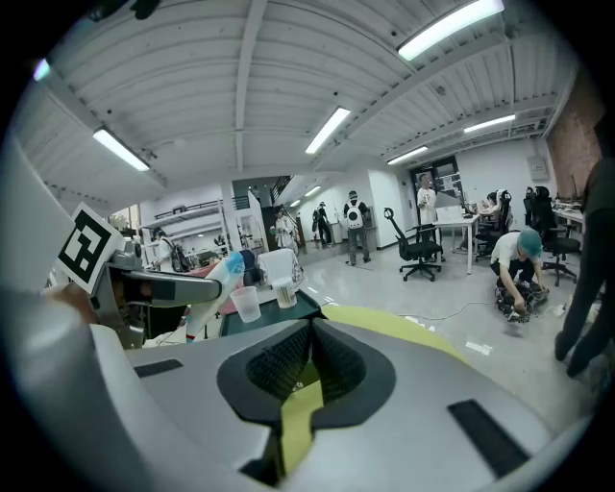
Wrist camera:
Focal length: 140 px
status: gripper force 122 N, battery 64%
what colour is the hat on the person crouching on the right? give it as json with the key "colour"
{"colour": "teal"}
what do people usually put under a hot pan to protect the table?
a trivet
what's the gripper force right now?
the gripper force is 122 N.
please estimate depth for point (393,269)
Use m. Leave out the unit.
2.53
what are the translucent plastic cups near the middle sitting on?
the cups are on a dark green surface that looks like a tray or table top.
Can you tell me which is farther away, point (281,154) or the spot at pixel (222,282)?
point (281,154)
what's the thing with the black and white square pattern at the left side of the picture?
a printed fiducial marker
